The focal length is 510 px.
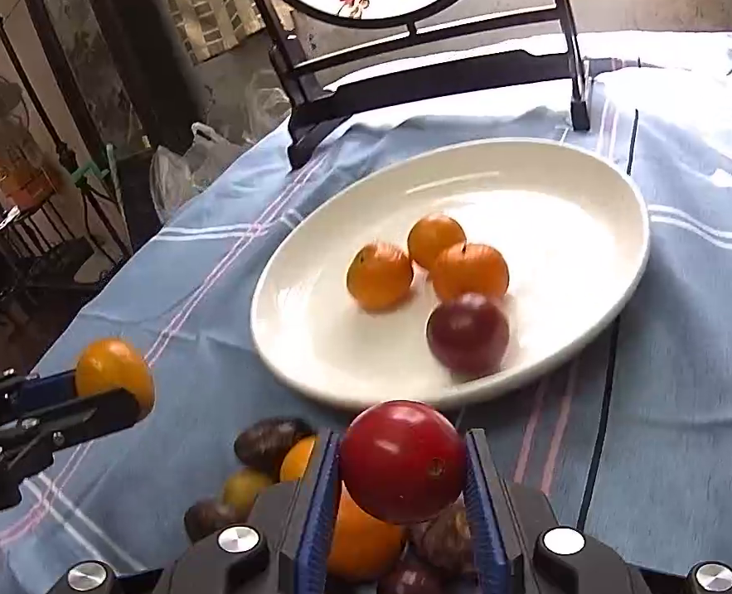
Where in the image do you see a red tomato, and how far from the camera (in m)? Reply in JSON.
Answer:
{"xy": [404, 461], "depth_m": 0.115}

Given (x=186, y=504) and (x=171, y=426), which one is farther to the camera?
(x=171, y=426)

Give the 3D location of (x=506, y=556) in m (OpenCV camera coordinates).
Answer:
(0.023, 0.043, 0.075)

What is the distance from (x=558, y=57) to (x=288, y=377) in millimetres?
432

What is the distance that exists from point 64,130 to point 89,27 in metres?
0.606

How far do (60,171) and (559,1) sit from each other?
2.412 meters

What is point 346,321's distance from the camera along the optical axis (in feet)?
1.082

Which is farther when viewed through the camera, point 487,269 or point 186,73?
point 186,73

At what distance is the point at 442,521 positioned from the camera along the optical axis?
183mm

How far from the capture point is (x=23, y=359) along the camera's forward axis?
2.415 metres

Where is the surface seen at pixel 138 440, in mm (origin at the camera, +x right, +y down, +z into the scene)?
(-161, 98, 323)

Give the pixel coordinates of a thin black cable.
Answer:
[606, 395]

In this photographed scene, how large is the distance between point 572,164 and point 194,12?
3.943 feet

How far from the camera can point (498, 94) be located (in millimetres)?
567

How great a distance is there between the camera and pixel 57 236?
9.571 feet

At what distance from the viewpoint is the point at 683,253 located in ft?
0.841

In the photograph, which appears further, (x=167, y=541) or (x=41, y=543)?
(x=41, y=543)

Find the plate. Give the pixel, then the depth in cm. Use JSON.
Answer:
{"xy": [574, 183], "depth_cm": 32.7}

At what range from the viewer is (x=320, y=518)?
0.310 ft

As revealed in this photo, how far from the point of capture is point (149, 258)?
1.790ft
